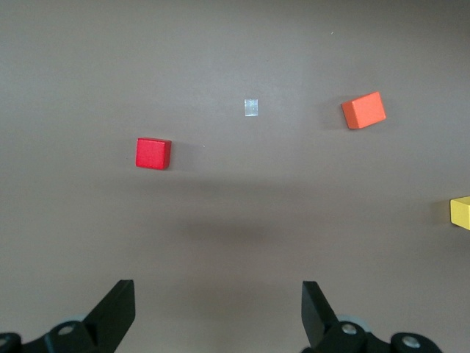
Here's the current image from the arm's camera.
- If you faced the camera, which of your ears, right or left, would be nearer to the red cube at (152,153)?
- Right
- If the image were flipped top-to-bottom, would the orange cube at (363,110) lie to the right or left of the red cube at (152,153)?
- Right
